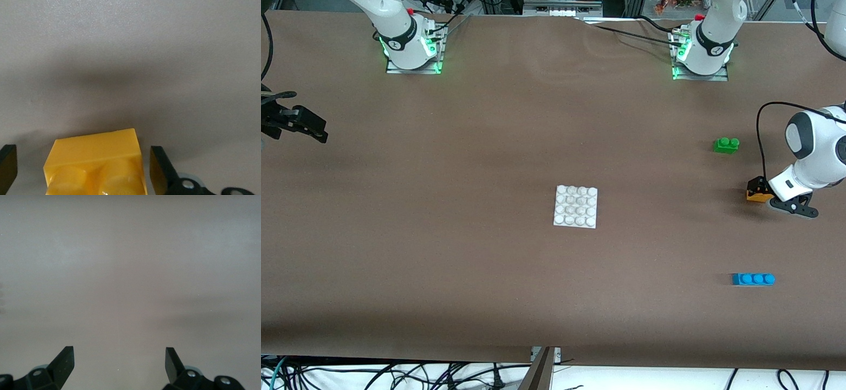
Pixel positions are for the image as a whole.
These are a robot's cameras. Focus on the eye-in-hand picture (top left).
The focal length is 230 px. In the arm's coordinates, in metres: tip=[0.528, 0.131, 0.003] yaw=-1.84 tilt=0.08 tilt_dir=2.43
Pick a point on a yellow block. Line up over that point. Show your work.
Yellow block: at (95, 167)
Where the gripper would land: (84, 151)
Error right in the image: about 0.010 m
Error up in the image: about 0.002 m
Image right, in the arm's axes = (cos(yaw), sin(yaw)) = (cos(-1.84), sin(-1.84)) = (-0.266, -0.964)
Image up, in the arm's axes = (-sin(yaw), cos(yaw)) = (0.964, -0.266)
Move = error right * image right + error up * image up = 0.010 * (-0.266, -0.964) + 0.002 * (0.964, -0.266) = (-0.001, -0.010) m
New position = tip + move = (0.528, 0.131) + (-0.001, -0.010) = (0.527, 0.121) m
Distance to move = sqrt((-0.001)^2 + (-0.010)^2) = 0.010 m
Lined up before moving (within 0.02 m)? 0.010 < 0.02, so yes
